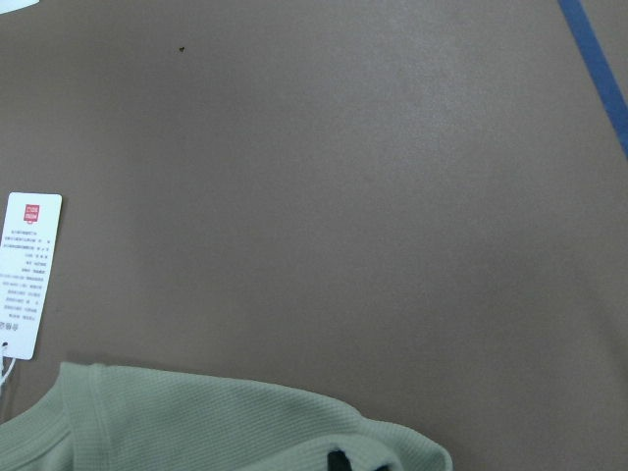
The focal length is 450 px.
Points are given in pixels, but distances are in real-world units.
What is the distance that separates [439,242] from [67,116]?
24.7 centimetres

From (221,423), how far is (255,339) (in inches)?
1.83

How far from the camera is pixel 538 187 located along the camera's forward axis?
229 mm

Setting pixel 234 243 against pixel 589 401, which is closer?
pixel 589 401

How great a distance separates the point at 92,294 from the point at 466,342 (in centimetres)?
21.1

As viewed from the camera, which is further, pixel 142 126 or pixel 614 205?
pixel 142 126

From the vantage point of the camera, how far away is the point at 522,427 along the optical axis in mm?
211

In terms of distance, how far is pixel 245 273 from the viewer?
252 millimetres

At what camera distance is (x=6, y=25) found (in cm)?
31.9

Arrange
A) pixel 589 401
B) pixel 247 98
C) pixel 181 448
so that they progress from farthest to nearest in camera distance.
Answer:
1. pixel 247 98
2. pixel 181 448
3. pixel 589 401

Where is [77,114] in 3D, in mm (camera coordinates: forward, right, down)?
(293, -154, -78)

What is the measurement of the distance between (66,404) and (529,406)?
0.792 feet

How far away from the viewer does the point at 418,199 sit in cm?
24.0

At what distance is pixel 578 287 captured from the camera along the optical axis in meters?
0.217

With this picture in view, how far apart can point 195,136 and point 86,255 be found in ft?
0.318

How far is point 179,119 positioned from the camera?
0.278 metres

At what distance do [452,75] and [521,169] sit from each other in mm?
64

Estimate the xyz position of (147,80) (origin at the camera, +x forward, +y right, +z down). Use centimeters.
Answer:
(28.7, -10.6, -9.7)

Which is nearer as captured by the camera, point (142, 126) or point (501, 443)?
point (501, 443)

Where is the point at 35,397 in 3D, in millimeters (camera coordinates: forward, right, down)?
(261, -162, 95)

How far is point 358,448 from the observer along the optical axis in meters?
0.199

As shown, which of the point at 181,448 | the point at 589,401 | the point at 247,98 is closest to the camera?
the point at 589,401

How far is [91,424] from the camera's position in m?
0.247
